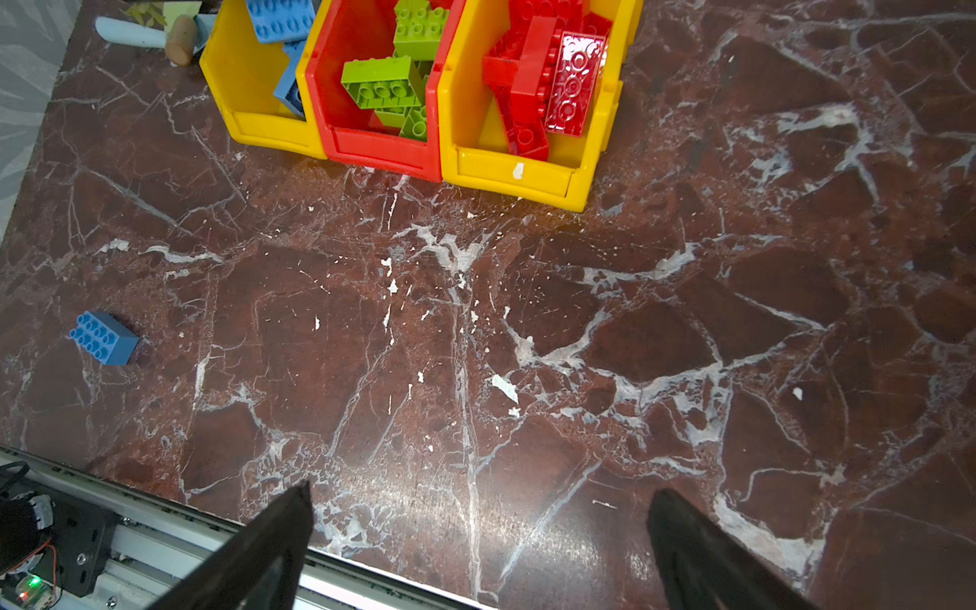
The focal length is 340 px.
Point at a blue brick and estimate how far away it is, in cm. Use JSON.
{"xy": [103, 337], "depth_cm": 36.3}
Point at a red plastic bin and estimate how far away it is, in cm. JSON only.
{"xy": [361, 22], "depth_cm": 30.5}
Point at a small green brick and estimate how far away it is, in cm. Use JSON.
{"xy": [384, 83], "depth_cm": 29.7}
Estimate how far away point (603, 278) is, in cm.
27.7
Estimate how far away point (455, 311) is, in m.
0.300
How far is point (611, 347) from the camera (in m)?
0.267
